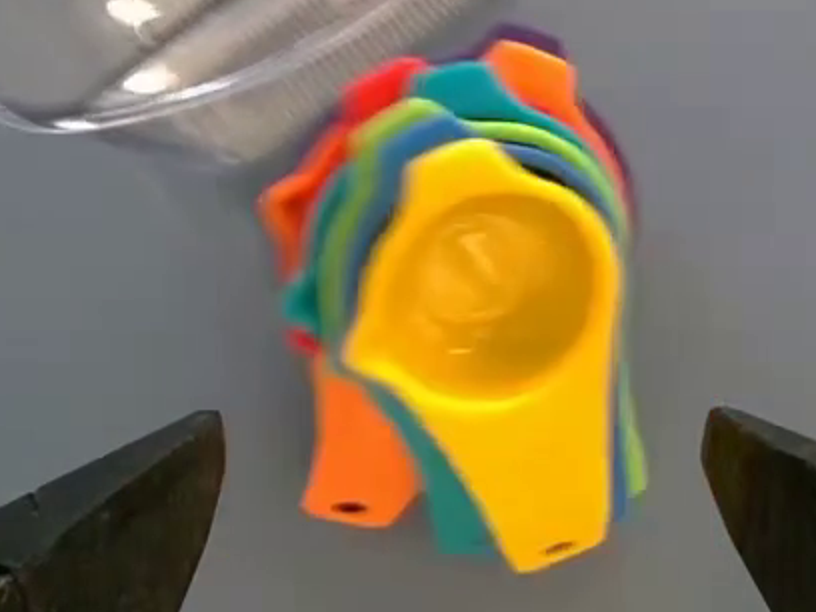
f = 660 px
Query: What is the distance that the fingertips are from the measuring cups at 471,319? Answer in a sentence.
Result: The gap between the jaw tips and the measuring cups at 471,319 is about 0.038m.
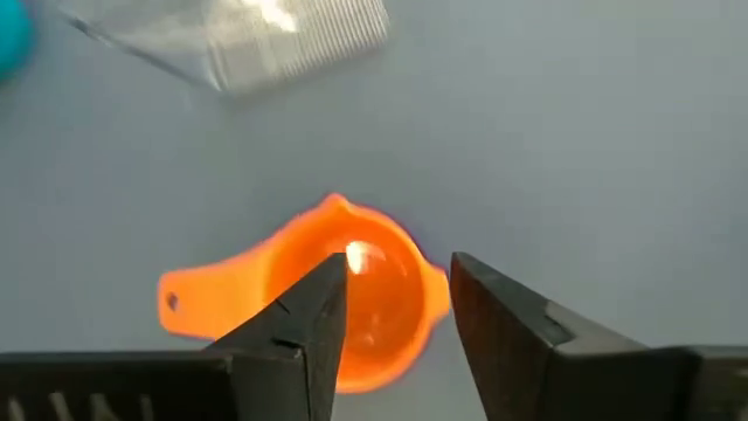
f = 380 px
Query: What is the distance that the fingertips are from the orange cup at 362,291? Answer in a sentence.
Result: The gap between the jaw tips and the orange cup at 362,291 is about 0.077m.
